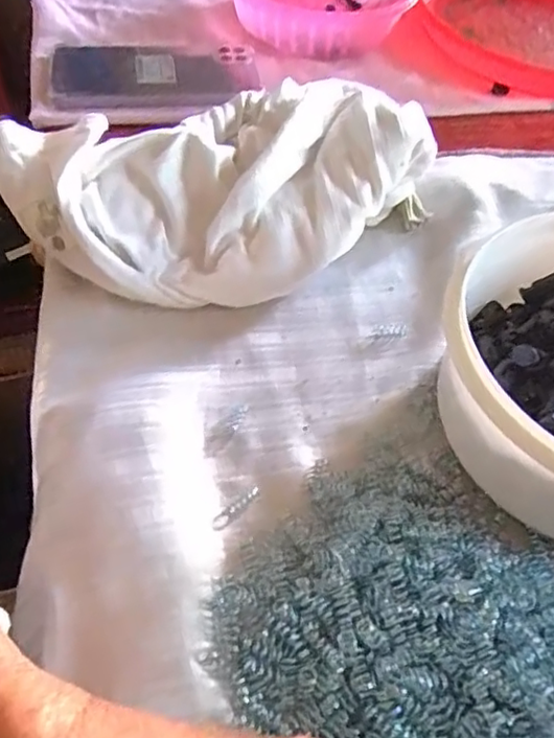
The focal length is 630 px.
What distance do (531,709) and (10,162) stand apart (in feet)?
1.263

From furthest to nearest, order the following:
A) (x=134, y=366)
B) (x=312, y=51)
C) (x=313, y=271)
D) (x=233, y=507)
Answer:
(x=312, y=51), (x=313, y=271), (x=134, y=366), (x=233, y=507)

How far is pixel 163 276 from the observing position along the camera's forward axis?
0.363 m

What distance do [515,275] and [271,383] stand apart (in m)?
0.141

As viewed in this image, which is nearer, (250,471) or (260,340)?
(250,471)

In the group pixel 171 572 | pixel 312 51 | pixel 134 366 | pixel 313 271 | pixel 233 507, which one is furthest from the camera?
pixel 312 51

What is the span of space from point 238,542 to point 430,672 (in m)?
0.095

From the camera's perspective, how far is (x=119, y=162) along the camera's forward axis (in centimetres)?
38.0

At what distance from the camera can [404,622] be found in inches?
10.07

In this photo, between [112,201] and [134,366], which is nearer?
[134,366]

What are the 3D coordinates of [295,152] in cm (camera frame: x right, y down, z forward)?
(1.1, -13.1, 37.8)

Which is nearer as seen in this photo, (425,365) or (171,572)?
(171,572)

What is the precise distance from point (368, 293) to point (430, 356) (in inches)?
2.31

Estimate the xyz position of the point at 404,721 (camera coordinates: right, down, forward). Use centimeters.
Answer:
(4.7, 12.9, 23.8)

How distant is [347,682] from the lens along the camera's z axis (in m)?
0.248

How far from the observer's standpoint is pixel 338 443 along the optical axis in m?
0.321

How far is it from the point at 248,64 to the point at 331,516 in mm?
404

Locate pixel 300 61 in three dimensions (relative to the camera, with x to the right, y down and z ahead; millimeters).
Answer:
(20, -268, 540)

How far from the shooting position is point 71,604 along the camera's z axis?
27.1 centimetres

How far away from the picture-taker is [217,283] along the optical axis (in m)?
0.364

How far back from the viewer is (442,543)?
0.280 m

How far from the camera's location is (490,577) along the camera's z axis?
270 mm

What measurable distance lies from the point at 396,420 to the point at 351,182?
142 mm
